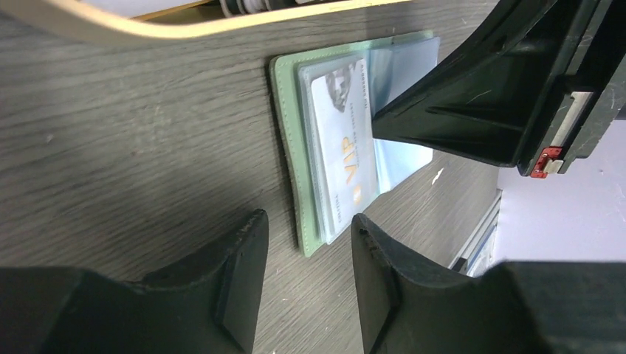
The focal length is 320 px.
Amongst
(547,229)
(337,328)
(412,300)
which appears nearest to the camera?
(412,300)

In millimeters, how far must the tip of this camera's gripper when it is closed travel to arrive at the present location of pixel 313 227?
23

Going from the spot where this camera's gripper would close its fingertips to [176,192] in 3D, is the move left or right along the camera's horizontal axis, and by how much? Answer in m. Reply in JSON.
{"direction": "left", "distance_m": 0.048}

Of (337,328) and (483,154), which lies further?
(337,328)

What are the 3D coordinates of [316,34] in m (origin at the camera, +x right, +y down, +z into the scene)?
(0.002, -0.070, 0.154)

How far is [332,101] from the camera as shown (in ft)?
0.516

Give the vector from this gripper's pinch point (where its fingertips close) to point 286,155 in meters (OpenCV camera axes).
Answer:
(-0.010, -0.029, 0.005)

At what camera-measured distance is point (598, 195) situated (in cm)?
49.8

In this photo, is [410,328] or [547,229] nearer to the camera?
[410,328]

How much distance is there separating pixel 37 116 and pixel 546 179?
2.148 ft

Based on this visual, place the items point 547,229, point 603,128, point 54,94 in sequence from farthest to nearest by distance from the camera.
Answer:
1. point 547,229
2. point 603,128
3. point 54,94

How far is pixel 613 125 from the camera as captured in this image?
0.451 m

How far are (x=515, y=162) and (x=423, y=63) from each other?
0.108 m

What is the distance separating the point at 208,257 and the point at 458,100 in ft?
0.483

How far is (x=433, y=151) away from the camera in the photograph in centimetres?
29.9

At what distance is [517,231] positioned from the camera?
608mm

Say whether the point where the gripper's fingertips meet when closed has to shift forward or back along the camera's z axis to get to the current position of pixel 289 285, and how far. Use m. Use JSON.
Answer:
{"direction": "forward", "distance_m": 0.028}

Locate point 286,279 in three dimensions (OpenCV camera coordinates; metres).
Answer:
(-0.014, 0.056, 0.176)

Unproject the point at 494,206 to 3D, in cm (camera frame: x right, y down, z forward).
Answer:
(32.6, 4.9, 56.9)

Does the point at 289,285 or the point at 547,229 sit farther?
the point at 547,229

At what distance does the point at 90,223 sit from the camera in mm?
98

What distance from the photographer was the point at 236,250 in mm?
95

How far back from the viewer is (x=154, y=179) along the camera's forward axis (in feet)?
0.362

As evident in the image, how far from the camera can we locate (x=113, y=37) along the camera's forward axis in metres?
0.067

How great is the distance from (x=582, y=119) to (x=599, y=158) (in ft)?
1.522

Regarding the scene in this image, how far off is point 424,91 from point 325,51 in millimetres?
58

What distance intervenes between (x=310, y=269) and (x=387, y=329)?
11.5 centimetres
